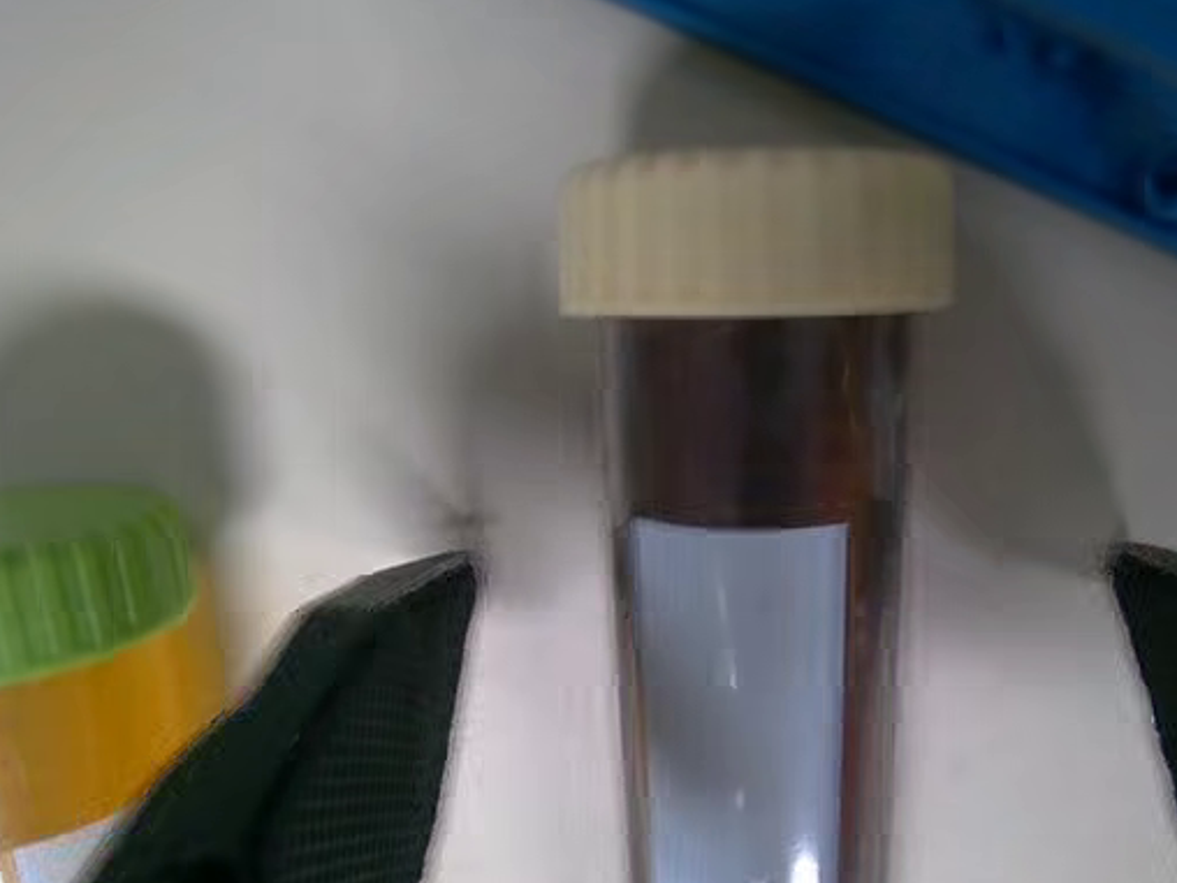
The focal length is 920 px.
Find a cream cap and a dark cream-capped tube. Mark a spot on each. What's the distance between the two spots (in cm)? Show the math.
Cream cap: at (735, 232), depth ≈ 7.3 cm
Dark cream-capped tube: at (756, 281), depth ≈ 7.3 cm
Difference across the image ≈ 0.4 cm
Depth difference = 7.3 − 7.3 = 0.0 cm
Distance = √(difference across the image² + depth difference²) = √(0.4² + 0.0²) = 0.4 cm
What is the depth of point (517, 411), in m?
0.106
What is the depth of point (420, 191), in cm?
10.0
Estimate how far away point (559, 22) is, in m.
0.096
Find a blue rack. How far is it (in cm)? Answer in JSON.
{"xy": [1013, 61], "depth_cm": 8.7}
